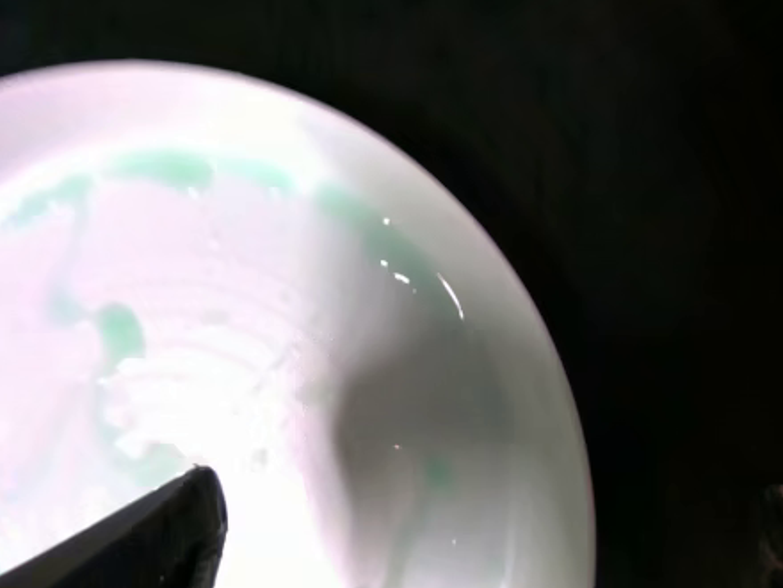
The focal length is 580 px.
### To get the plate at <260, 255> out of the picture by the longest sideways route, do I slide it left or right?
right

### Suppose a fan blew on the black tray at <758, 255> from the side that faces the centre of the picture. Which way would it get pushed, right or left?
right

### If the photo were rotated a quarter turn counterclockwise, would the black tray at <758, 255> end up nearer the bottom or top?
top

